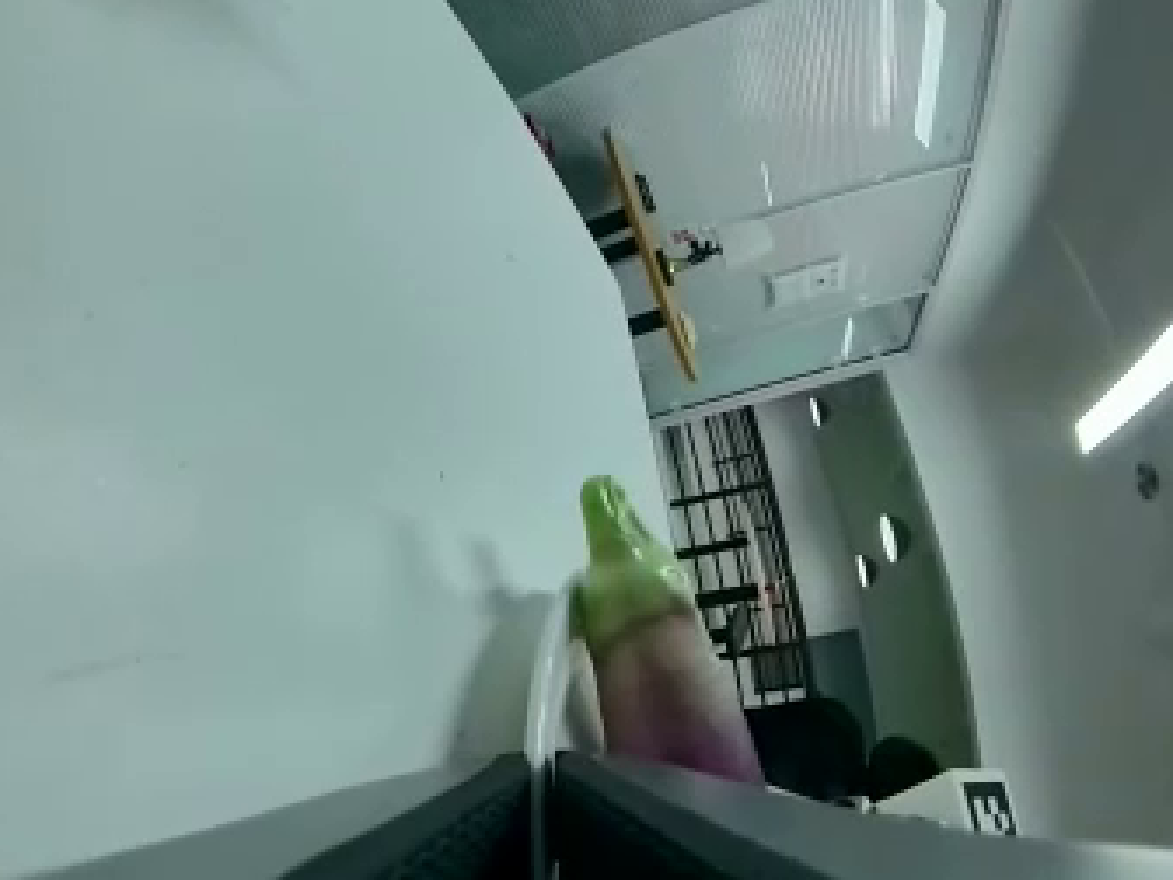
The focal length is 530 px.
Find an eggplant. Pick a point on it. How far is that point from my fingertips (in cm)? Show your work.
Where the fingertips would meet: pixel (571, 743), depth ≈ 11.0 cm
Eggplant: pixel (661, 686), depth ≈ 12.5 cm
Forward = object depth − fingertip depth = 12.5 − 11.0 = 1.5 cm
Right of the fingertips ≈ 2.3 cm
Down from the fingertips ≈ -0.8 cm
Straight-line distance = √(forward² + right² + down²) = √(1.5² + 2.3² + (-0.8)²) = 2.9 cm
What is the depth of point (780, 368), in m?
3.564
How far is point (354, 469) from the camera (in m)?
0.103
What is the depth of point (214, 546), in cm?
7.1
